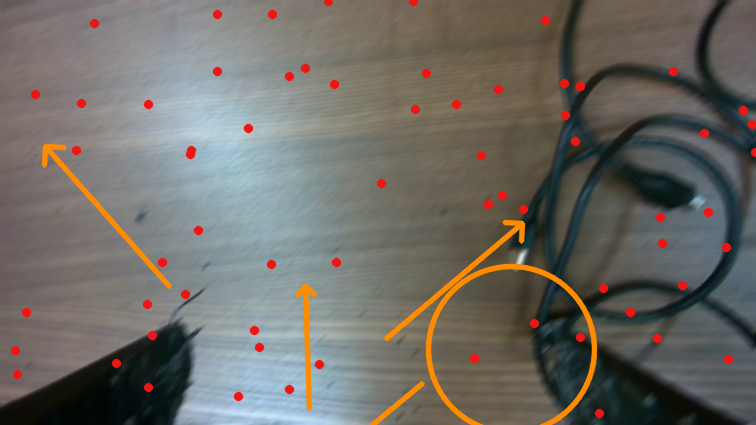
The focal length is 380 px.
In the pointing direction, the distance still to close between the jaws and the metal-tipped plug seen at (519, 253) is 15cm.
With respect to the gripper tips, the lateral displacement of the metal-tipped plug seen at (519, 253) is 10cm to the right.
